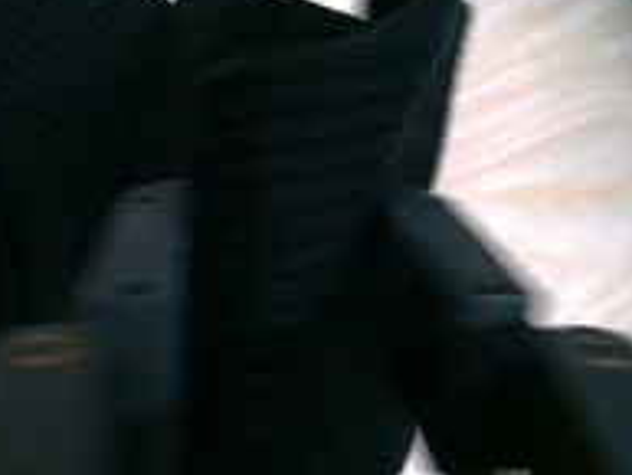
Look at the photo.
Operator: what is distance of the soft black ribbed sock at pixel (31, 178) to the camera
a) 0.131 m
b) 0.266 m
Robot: a)
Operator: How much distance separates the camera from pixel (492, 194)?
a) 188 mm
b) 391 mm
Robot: a)
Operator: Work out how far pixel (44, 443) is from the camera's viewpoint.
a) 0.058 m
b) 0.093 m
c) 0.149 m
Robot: a)
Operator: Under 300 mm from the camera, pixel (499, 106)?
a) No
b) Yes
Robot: b)
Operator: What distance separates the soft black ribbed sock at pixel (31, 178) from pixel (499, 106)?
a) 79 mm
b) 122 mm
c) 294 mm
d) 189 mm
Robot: b)
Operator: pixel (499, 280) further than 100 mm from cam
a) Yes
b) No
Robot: b)
